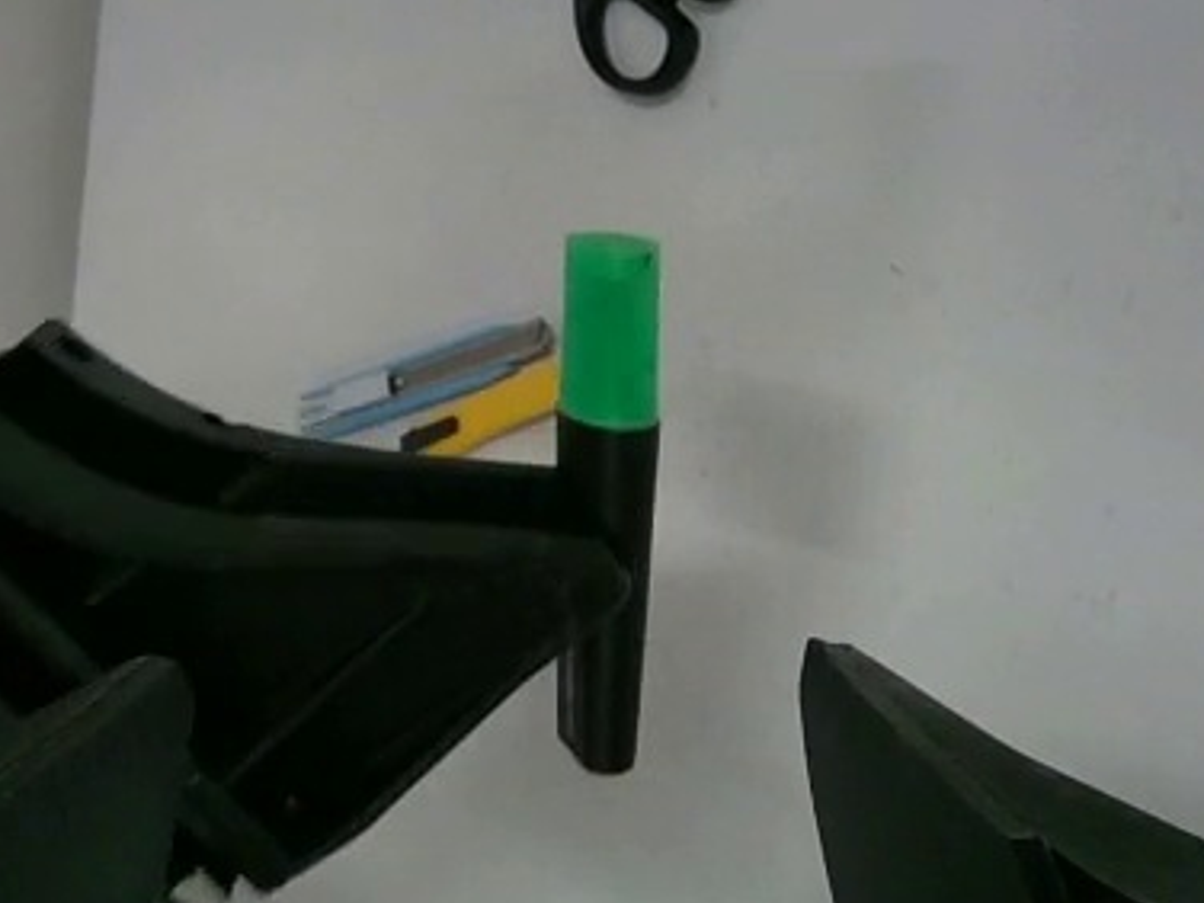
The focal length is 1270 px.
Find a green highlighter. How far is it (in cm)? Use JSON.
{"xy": [613, 270], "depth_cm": 21.8}
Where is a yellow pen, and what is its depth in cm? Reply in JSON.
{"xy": [456, 430], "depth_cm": 42.4}
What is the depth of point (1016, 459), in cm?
27.9
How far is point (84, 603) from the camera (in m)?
0.203
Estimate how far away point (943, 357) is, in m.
0.293
